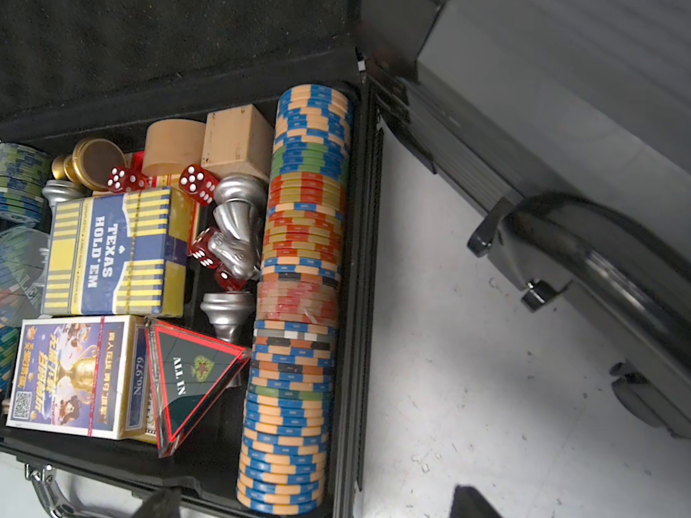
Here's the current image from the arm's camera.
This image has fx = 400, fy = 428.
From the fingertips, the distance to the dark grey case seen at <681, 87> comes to 0.125m.
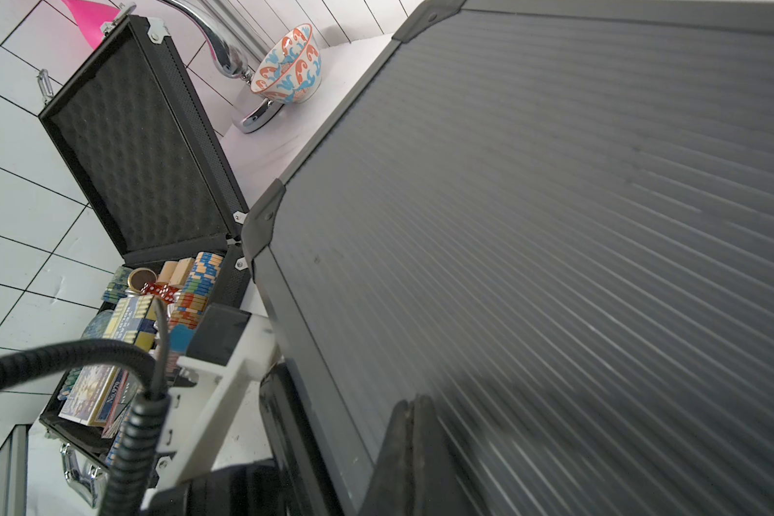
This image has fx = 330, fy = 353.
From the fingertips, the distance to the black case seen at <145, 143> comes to 0.447m.
